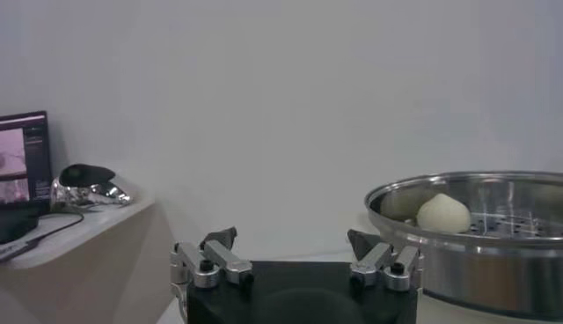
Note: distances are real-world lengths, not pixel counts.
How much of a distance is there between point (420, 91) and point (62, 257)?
3.406 ft

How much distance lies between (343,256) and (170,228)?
1.491 feet

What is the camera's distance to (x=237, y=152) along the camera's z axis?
0.725 metres

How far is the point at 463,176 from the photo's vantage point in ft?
1.576

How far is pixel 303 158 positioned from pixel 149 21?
1.635 ft

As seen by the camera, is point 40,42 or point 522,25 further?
point 40,42

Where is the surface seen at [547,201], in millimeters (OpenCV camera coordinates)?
(387, 55, 418)

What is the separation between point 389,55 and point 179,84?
1.673ft

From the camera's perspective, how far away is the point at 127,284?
2.621 ft

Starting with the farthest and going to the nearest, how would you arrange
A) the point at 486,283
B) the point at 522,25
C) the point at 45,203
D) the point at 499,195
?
the point at 45,203
the point at 522,25
the point at 499,195
the point at 486,283

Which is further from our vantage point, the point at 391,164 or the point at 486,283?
the point at 391,164

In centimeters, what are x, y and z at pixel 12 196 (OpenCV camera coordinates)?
(-69.0, 8.6, 73.2)

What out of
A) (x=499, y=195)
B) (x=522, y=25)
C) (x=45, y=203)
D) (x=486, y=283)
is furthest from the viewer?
(x=45, y=203)

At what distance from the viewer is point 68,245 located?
0.476 m

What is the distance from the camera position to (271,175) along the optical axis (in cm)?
72.7

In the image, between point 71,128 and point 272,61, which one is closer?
point 272,61

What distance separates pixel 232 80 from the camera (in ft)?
2.306

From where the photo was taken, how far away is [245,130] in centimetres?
71.7

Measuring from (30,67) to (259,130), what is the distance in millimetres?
615

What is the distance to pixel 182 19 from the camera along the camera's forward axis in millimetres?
691

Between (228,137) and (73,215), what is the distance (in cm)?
38.5

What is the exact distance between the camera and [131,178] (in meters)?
0.753

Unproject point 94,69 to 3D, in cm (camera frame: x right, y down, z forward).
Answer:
(-47.5, -23.5, 72.3)
